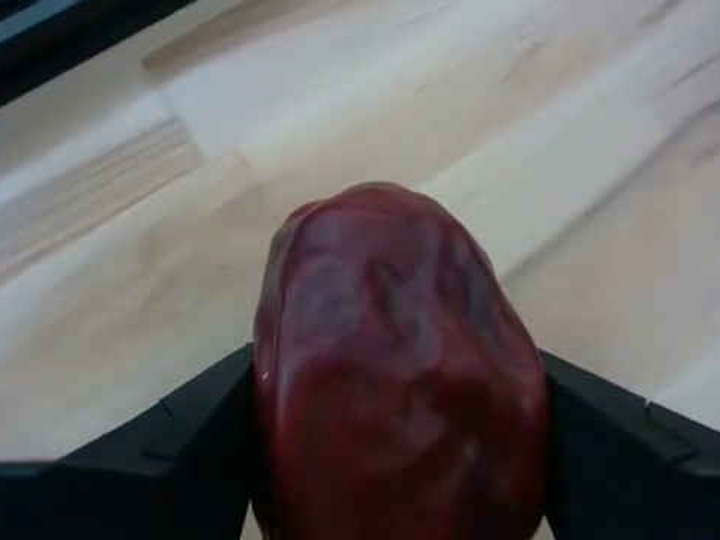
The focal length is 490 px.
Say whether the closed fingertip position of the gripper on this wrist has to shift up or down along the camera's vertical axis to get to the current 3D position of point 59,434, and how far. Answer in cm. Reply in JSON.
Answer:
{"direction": "down", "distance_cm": 2.4}

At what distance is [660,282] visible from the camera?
0.474ft

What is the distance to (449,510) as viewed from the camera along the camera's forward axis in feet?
0.24

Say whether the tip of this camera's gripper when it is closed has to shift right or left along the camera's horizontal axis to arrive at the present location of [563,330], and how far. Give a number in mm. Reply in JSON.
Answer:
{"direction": "right", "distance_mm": 51}

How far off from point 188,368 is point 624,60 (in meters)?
0.17

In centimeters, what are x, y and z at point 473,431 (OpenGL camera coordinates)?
(1.7, -2.5, -7.5)

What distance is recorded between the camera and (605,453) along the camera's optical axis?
71 mm

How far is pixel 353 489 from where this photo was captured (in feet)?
0.23

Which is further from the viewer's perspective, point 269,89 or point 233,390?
point 269,89

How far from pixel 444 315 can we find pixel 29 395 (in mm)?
117

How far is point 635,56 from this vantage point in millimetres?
163

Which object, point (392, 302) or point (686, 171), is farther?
point (686, 171)

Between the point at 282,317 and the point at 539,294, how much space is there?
0.292 feet

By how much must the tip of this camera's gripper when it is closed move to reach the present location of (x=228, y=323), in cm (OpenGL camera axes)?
(-4.4, 0.5, -2.5)

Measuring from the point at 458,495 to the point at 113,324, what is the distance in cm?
10.5

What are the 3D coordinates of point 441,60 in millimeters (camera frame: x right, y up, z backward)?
(26, 68, -159)

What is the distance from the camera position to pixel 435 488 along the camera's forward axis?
0.07m

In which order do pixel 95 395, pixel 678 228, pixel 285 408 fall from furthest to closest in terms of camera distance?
pixel 678 228 > pixel 95 395 > pixel 285 408

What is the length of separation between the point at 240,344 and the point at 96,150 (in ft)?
0.24

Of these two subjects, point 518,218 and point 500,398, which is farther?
point 518,218

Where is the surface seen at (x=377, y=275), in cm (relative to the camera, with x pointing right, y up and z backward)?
(0.3, -0.1, -8.2)

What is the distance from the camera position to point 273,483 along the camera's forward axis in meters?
0.07

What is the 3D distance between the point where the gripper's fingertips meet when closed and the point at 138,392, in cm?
7.1

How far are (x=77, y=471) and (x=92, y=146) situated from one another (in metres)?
0.13

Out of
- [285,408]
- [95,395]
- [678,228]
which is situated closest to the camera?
[285,408]

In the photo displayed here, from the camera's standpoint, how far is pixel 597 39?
163 millimetres

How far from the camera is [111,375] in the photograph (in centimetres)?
13.0
